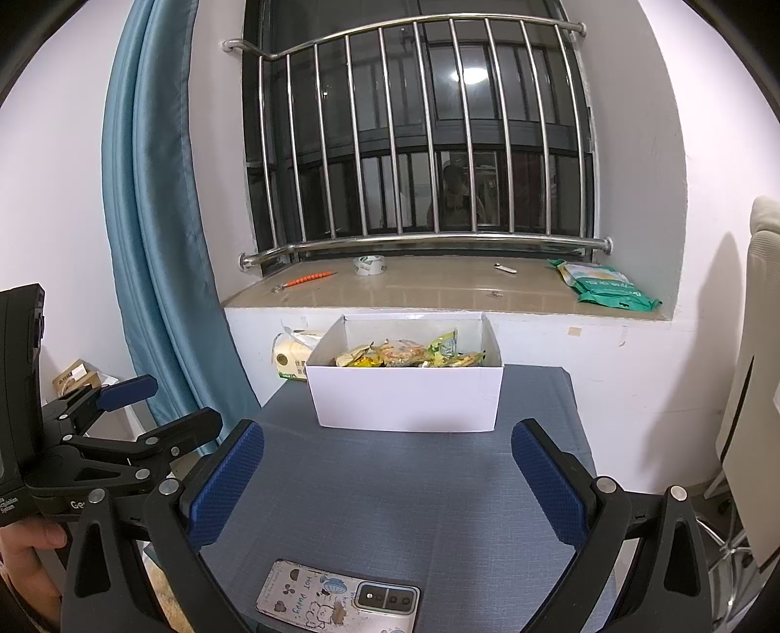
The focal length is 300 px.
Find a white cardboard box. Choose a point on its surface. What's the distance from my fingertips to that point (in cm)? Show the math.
Where the fingertips would meet: pixel (386, 418), depth ≈ 12.9 cm
White cardboard box: pixel (369, 399), depth ≈ 43.2 cm
Forward = object depth − fingertip depth = 43.2 − 12.9 = 30.3 cm
Right of the fingertips ≈ -2.2 cm
Down from the fingertips ≈ 5.6 cm
Distance = √(forward² + right² + down²) = √(30.3² + (-2.2)² + 5.6²) = 30.9 cm
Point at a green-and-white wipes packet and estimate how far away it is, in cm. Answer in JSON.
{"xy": [597, 284], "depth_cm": 57.4}
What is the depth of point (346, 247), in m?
1.130
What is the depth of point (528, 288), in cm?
67.8
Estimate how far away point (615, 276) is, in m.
0.648
